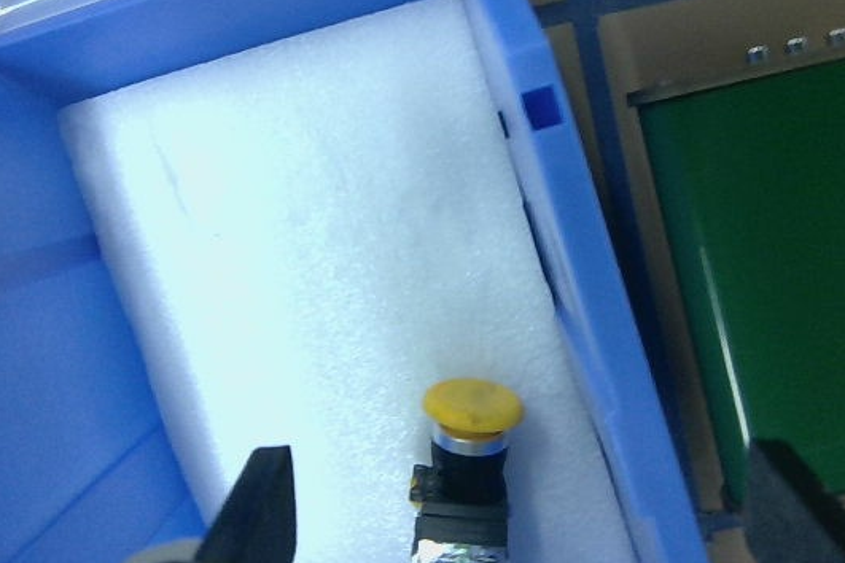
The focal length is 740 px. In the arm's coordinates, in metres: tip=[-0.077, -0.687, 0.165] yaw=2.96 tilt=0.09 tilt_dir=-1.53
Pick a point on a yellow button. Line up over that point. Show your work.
Yellow button: pixel (475, 407)
Going straight down, the gripper lands at: (496, 329)
Offset right in the picture ≈ -0.009 m
Offset up in the picture ≈ -0.024 m
Picture right, in the arm's axes = (cos(yaw), sin(yaw)) = (cos(2.96), sin(2.96)) = (-0.984, 0.181)
Picture up, in the arm's axes = (-sin(yaw), cos(yaw)) = (-0.181, -0.984)
Move = offset right × picture right + offset up × picture up = -0.009 × (-0.984, 0.181) + (-0.024) × (-0.181, -0.984) = (0.013, 0.022) m
Target = tip + move = (-0.077, -0.687) + (0.013, 0.022) = (-0.064, -0.665) m
Length of the move = √(0.013² + 0.022²) = 0.026 m
Lined up already (within 0.02 m)? 0.026 ≥ 0.02, so no
